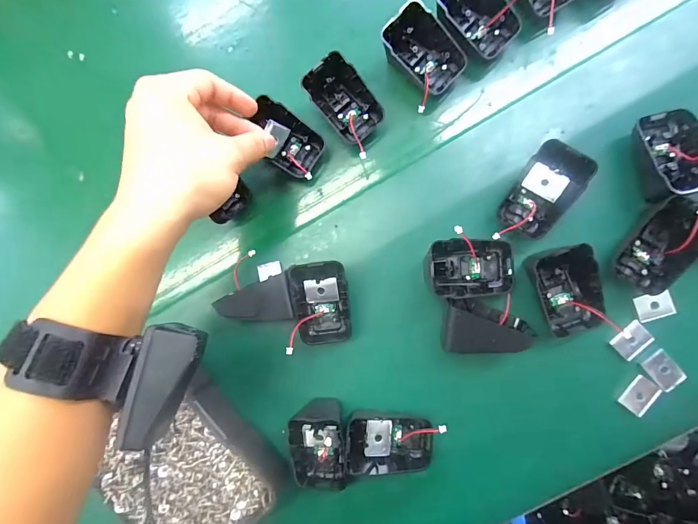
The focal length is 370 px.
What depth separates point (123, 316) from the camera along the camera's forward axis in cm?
21.0

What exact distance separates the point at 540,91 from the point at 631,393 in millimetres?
257

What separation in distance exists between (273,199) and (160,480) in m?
0.25

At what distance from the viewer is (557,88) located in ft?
1.02

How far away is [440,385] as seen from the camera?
317mm

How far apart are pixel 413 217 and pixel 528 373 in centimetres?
16.1

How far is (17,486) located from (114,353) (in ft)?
0.22

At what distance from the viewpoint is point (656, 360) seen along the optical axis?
289mm

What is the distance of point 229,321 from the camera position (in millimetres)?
334

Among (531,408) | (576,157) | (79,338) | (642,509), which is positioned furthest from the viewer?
(642,509)

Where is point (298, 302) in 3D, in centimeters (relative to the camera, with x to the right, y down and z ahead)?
(-4.2, 3.4, 30.4)

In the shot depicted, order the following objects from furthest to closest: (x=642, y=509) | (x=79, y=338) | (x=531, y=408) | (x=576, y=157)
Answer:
1. (x=642, y=509)
2. (x=531, y=408)
3. (x=576, y=157)
4. (x=79, y=338)

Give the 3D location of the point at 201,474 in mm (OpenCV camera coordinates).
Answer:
(-116, 167, 289)

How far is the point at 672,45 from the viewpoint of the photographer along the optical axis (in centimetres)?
30.3

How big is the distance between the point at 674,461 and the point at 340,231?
55.3 centimetres

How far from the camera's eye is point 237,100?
0.28 metres

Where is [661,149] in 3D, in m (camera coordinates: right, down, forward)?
(0.244, -0.088, 0.287)

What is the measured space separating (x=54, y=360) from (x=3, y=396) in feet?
0.09

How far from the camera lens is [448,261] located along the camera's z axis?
0.995 feet

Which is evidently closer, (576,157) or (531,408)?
(576,157)

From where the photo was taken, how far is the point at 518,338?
0.27m

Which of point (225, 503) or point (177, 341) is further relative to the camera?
point (225, 503)
